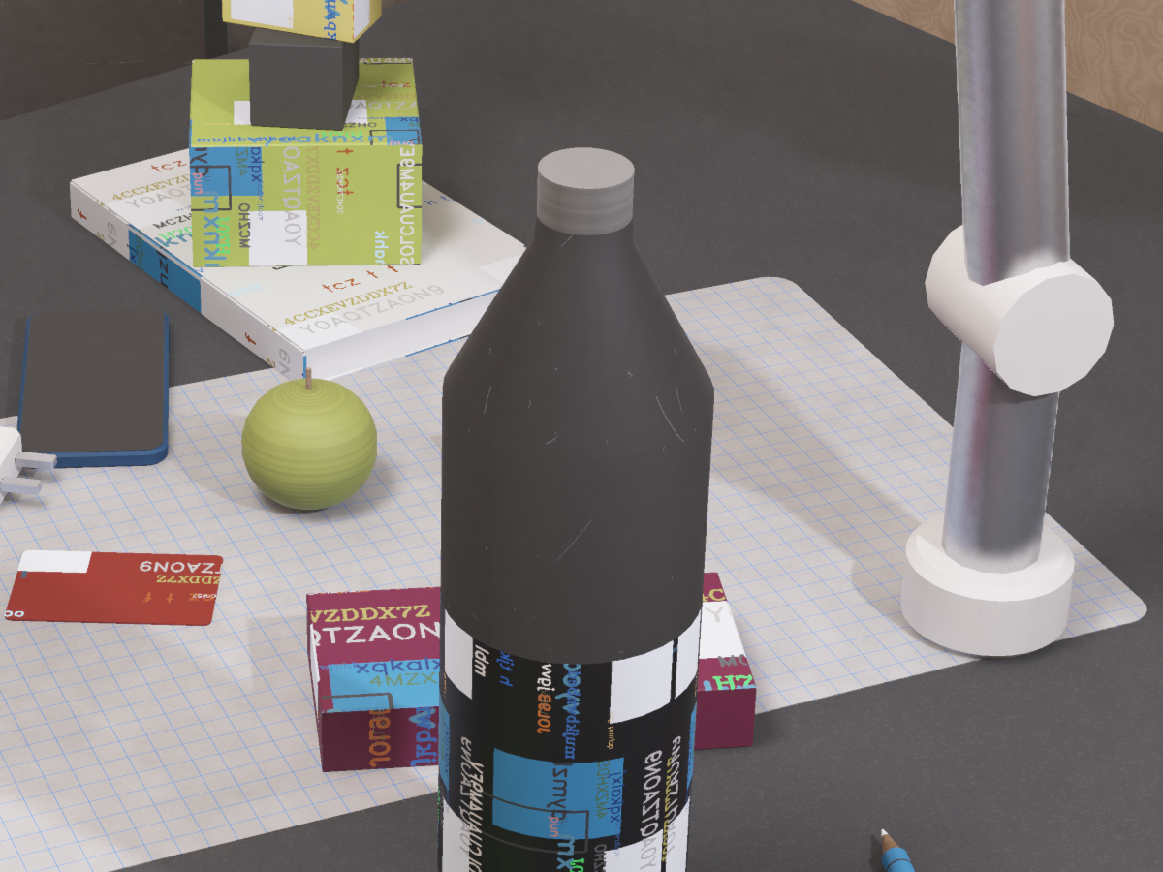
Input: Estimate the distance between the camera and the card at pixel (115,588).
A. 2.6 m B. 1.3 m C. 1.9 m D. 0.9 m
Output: B
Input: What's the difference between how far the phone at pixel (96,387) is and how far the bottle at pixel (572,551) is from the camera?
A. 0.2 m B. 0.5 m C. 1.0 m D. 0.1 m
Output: B
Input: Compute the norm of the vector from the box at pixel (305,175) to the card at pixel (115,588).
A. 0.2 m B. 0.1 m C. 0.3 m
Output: C
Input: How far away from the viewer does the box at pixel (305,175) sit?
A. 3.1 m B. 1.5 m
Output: B
